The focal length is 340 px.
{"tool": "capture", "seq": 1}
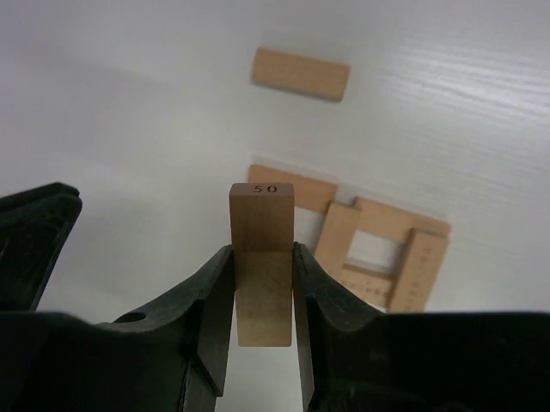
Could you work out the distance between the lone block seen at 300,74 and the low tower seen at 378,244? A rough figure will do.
Roughly 15 cm.
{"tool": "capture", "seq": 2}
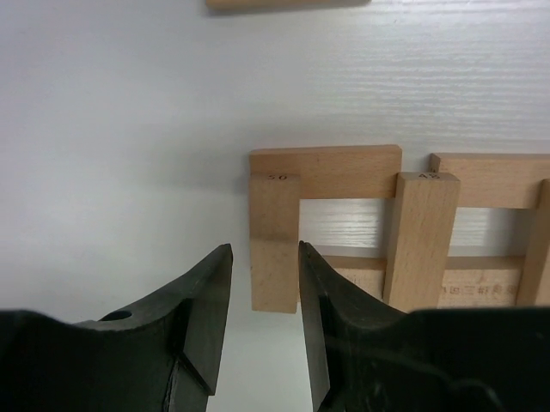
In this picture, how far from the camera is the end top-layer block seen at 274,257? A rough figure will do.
17 cm, roughly.
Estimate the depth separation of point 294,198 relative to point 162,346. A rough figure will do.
About 10 cm further away.
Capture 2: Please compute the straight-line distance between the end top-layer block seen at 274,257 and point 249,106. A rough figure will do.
Close to 8 cm.
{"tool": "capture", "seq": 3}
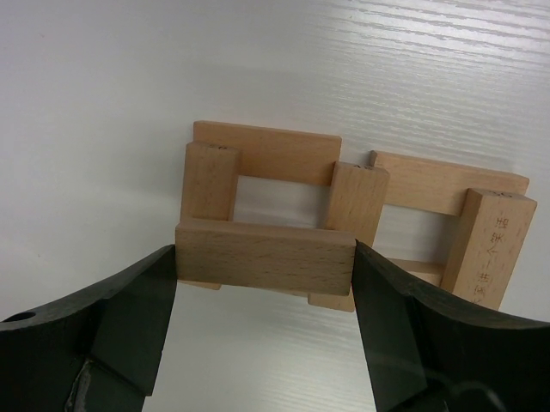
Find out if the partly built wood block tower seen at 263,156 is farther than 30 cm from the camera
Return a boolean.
False
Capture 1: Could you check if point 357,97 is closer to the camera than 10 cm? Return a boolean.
False
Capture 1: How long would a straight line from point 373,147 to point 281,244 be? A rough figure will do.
My estimate is 17 cm.
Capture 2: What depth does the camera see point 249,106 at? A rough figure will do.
Around 18 cm.
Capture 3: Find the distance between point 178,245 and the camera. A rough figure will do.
I'd estimate 14 cm.
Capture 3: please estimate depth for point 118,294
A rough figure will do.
It's roughly 9 cm from the lens.
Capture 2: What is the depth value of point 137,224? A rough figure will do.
21 cm from the camera.
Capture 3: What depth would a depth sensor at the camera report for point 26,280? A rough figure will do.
It's roughly 23 cm from the lens.
